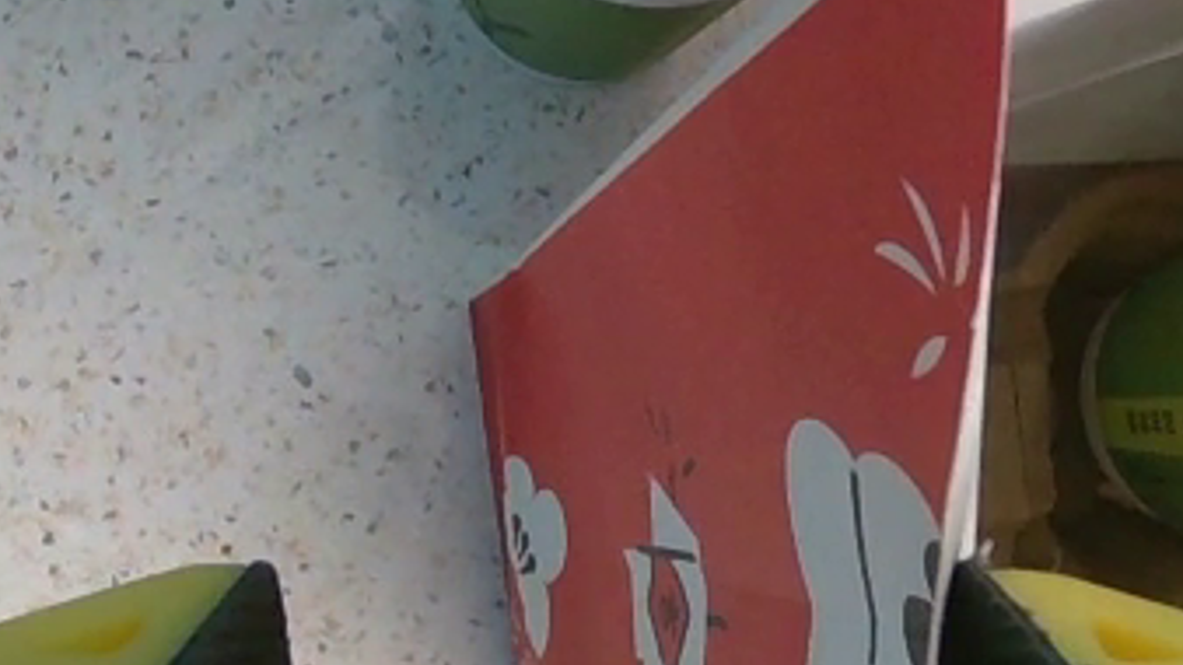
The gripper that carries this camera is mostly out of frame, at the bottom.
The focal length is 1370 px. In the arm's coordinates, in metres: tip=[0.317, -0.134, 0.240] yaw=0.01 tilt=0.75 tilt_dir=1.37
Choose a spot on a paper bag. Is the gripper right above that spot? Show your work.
Paper bag: pixel (729, 365)
Where the gripper would land: (432, 537)
Gap right in the picture ≈ 0.015 m
Gap up in the picture ≈ 0.021 m
Picture right, in the arm's axes = (cos(yaw), sin(yaw)) = (cos(0.01), sin(0.01)) = (1.000, 0.010)
Picture up, in the arm's axes = (-sin(yaw), cos(yaw)) = (-0.010, 1.000)
Move = gap right × picture right + gap up × picture up = 0.015 × (1.000, 0.010) + 0.021 × (-0.010, 1.000) = (0.015, 0.021) m
New position = tip + move = (0.317, -0.134) + (0.015, 0.021) = (0.332, -0.113) m
Length of the move = √(0.015² + 0.021²) = 0.026 m
Lined up (within 0.02 m)? 0.026 ≥ 0.02, so no
